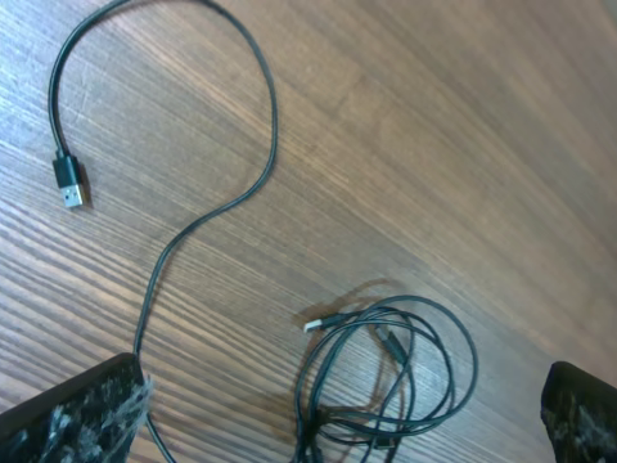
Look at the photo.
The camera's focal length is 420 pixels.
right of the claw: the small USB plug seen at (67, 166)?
Nope.
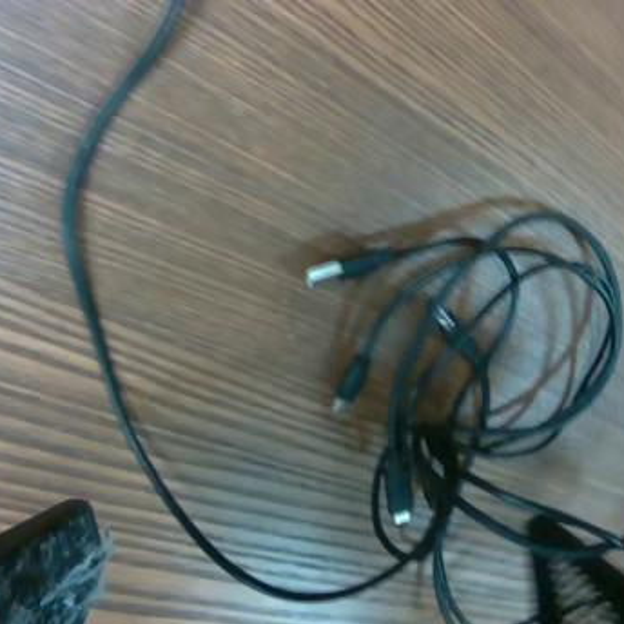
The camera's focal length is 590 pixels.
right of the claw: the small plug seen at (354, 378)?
Nope.
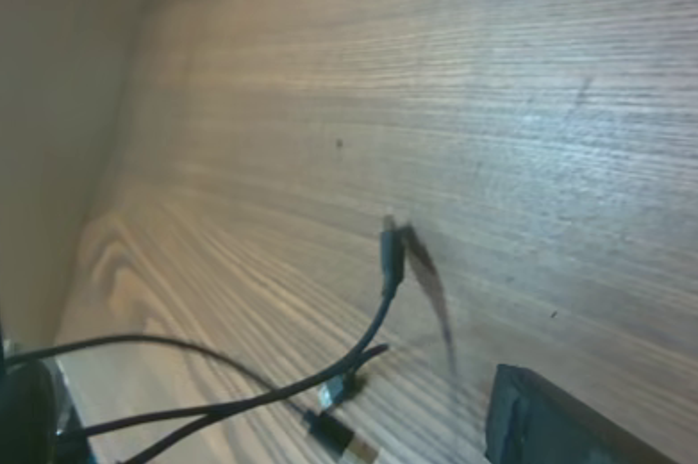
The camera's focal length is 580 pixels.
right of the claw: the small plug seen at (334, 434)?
Yep.
